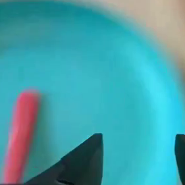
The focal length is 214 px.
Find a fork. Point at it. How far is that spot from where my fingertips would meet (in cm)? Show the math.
Where the fingertips would meet: pixel (144, 145), depth ≈ 11.0 cm
Fork: pixel (18, 145), depth ≈ 18.7 cm
Forward = object depth − fingertip depth = 18.7 − 11.0 = 7.7 cm
Right of the fingertips ≈ -10.4 cm
Down from the fingertips ≈ 1.4 cm
Straight-line distance = √(forward² + right² + down²) = √(7.7² + (-10.4)² + 1.4²) = 13.0 cm
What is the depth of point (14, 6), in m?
0.219
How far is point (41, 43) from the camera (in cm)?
22.9
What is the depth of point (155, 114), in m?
0.214
